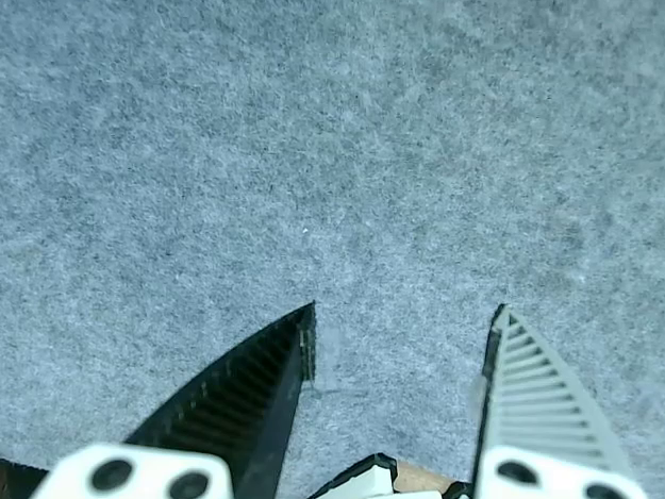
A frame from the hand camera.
- Tell which is farther away: the spot at pixel (615, 477) or the spot at pixel (153, 219).
- Farther: the spot at pixel (153, 219)
- i need the depth for the spot at pixel (36, 373)
Report lengths in metres. A rough figure will do.
- It's roughly 0.25 metres from the lens.
- How far off is the spot at pixel (304, 146) from whoever took this picture in metres? A rough figure will do.
- Roughly 0.20 metres from the viewpoint.
- Along the viewing direction, how far away is the spot at pixel (528, 172) in metres? A rough figure will do.
- Looks like 0.20 metres.
- If I'm looking through this camera, how far away is the spot at pixel (189, 147) in metres? A rough figure will do.
- Its depth is about 0.20 metres.
- So how far is the spot at pixel (153, 219) from the spot at pixel (36, 373) in metres? A rough figure will do.
- Somewhere around 0.11 metres.
- What's the distance from my viewpoint to the spot at pixel (302, 260) in metres? A rough figure will do.
- Somewhere near 0.22 metres.
